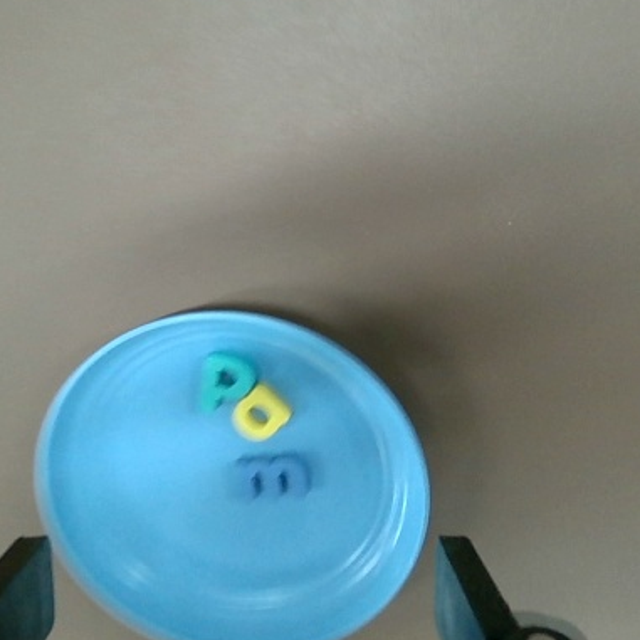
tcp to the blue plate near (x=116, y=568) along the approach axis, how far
18 cm
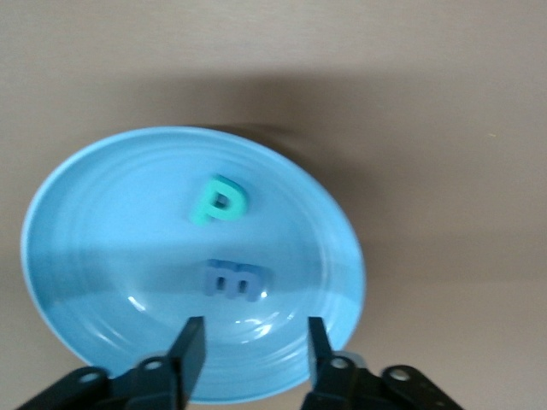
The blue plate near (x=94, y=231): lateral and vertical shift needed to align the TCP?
10 cm left / 5 cm up
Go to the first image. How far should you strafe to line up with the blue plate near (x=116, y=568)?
8 cm left
